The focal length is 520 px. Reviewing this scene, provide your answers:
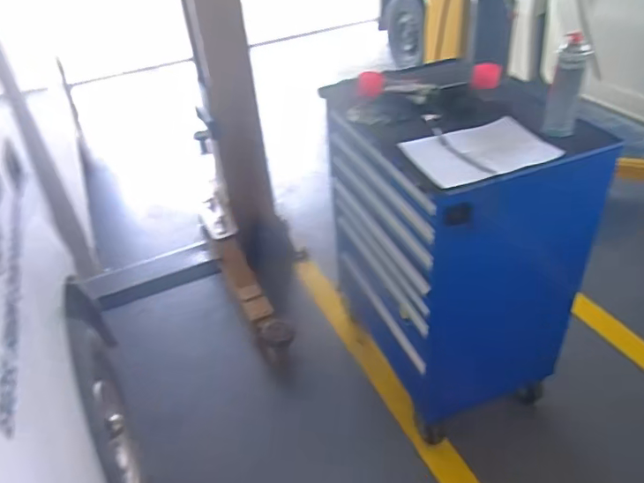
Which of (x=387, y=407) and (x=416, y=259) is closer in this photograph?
(x=416, y=259)

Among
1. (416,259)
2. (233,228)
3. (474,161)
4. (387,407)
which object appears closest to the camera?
(474,161)

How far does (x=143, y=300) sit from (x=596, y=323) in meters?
1.803

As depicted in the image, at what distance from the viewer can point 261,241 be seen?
2.236m

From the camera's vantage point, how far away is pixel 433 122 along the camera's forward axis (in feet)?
4.160

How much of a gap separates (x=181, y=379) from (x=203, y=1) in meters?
1.331

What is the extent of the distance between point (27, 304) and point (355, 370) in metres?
1.154

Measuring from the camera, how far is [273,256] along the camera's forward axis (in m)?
2.231

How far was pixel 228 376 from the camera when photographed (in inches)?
74.51

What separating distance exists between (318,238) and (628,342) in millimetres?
1383

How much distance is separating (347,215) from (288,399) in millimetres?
708

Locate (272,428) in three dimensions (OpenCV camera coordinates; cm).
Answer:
(-17.5, 65.7, 180.9)

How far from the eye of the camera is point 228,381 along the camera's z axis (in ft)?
6.185

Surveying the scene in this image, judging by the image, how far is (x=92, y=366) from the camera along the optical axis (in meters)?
1.377

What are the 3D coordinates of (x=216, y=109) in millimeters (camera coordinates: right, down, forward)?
(-410, -513, 2008)

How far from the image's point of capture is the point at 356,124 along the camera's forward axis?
4.372ft

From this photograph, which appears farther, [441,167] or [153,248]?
[153,248]

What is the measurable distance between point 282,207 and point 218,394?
1145 millimetres

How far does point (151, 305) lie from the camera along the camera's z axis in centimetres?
221.5

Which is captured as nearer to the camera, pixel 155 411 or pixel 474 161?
pixel 474 161

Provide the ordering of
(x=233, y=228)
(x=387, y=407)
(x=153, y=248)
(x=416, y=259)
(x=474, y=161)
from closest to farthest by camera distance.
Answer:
1. (x=474, y=161)
2. (x=416, y=259)
3. (x=387, y=407)
4. (x=233, y=228)
5. (x=153, y=248)

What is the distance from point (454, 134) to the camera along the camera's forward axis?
3.991ft

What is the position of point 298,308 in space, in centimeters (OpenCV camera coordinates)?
(-9.1, 26.3, 201.4)
